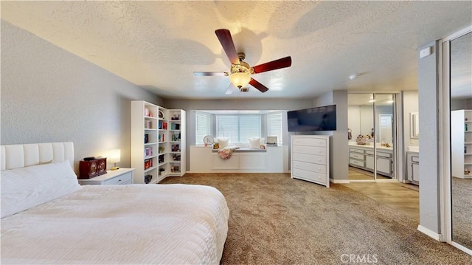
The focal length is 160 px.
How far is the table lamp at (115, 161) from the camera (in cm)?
260.7
